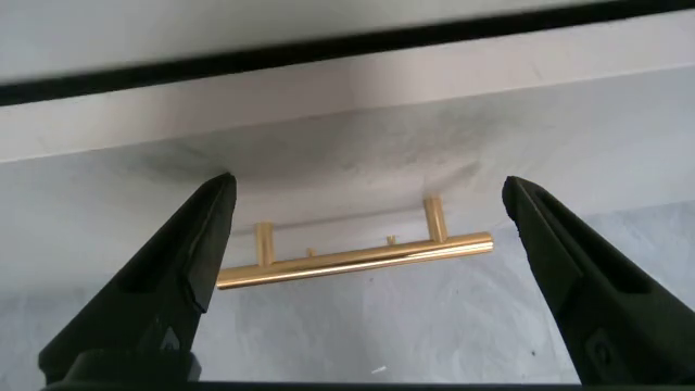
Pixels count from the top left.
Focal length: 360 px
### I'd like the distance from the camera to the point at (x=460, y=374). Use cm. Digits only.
60

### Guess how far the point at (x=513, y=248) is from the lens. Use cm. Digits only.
64

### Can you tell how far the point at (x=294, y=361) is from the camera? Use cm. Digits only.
61

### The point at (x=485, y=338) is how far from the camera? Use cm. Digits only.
61

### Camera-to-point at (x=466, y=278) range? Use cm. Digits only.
63

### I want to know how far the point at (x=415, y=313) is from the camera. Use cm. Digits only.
62

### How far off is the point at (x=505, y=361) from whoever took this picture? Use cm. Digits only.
61

